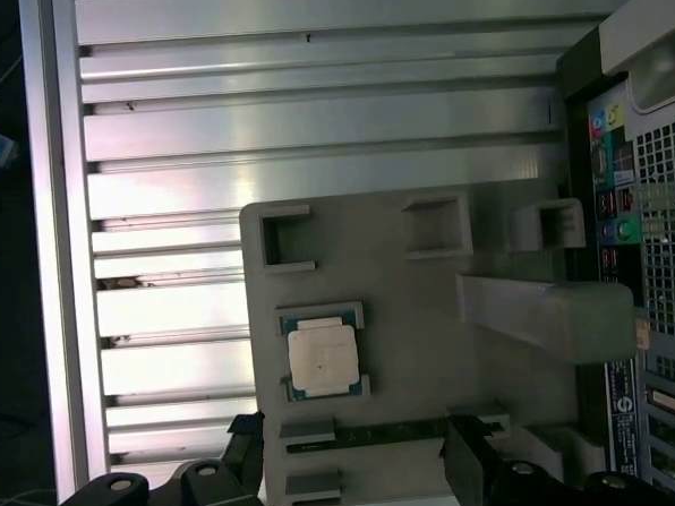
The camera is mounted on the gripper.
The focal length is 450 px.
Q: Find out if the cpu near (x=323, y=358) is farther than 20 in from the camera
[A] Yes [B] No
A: B
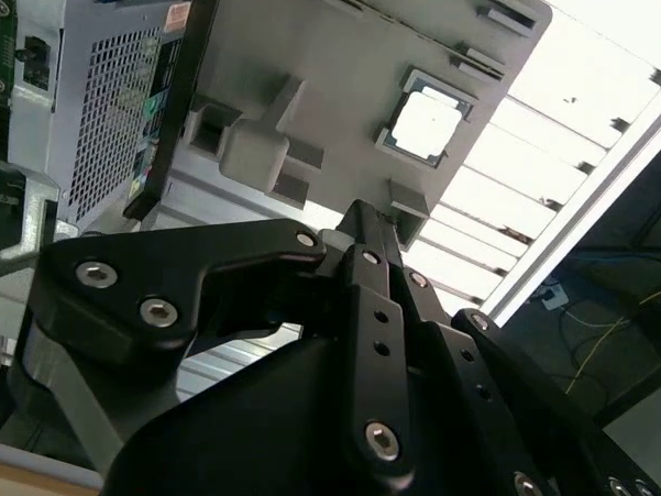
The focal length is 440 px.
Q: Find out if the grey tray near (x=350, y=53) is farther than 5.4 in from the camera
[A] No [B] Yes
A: B
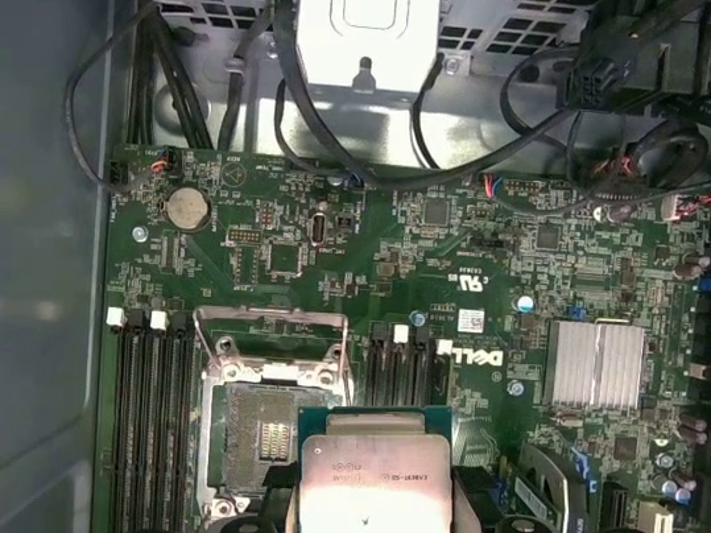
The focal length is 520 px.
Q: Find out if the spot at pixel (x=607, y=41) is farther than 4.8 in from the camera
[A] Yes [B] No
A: A
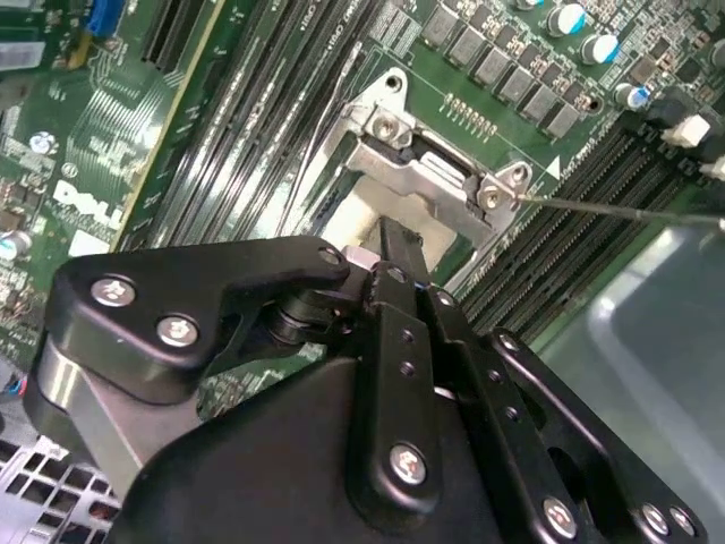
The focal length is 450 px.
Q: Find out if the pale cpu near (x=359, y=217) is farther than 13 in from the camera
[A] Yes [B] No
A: B
